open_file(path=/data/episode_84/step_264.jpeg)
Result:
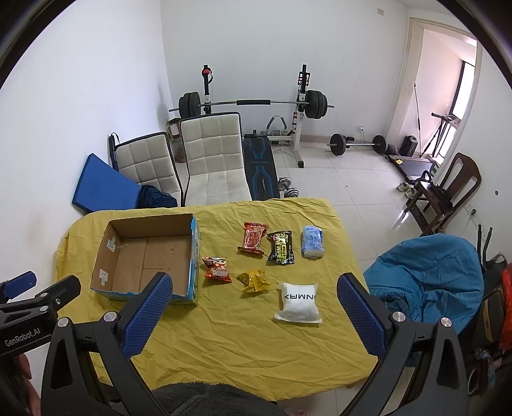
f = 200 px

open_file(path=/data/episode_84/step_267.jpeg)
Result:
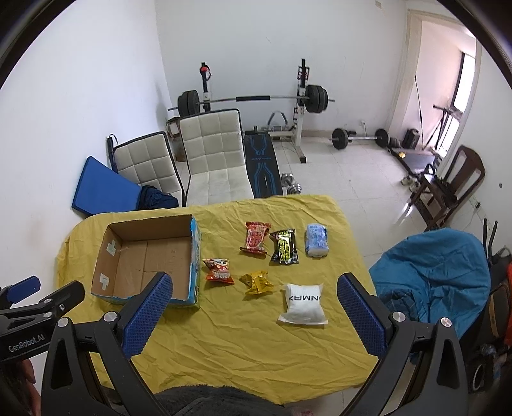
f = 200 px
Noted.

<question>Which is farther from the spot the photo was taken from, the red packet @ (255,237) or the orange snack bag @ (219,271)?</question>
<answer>red packet</answer>
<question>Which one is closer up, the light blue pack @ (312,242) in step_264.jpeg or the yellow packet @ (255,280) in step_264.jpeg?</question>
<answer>yellow packet</answer>
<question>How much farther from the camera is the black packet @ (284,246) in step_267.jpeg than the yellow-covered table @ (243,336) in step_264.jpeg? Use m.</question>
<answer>0.142</answer>
